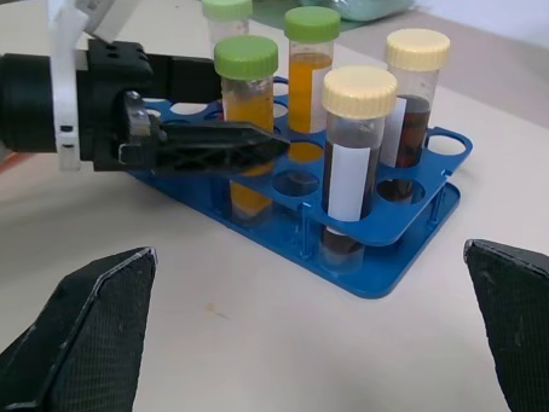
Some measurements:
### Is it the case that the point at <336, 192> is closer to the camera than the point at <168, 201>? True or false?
True.

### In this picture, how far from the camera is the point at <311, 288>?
Roughly 11.0 inches from the viewpoint.

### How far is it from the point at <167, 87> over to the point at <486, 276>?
I get 10.6 inches.

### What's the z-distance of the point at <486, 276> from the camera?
Estimated at 3.6 inches.

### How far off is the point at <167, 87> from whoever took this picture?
The point at <167, 87> sits about 12.6 inches away.

